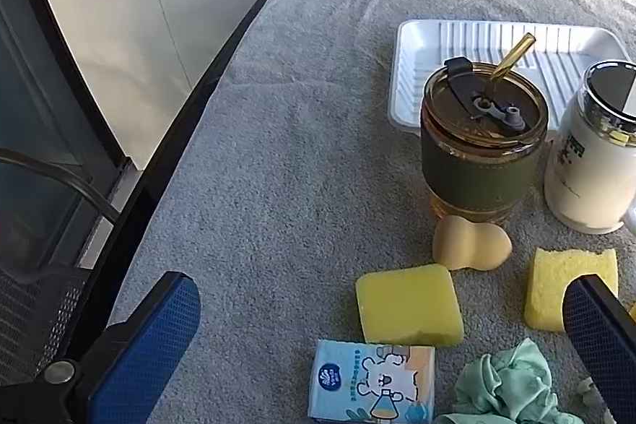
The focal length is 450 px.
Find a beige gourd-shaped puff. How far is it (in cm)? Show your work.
Pixel: (481, 245)
Edge pixels: (432, 242), (511, 244)
Span in the image = √((511 - 432)² + (244 - 242)²) = 79 px
Actual span ≈ 5.7 cm
Depth = focal length · actual span / span in the image = 450 · 5.7 / 79 = 32.5 cm
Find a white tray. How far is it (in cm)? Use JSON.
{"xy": [561, 56], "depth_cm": 50.4}
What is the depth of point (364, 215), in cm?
36.3
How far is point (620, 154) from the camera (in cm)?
27.0
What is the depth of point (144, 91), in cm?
112.3
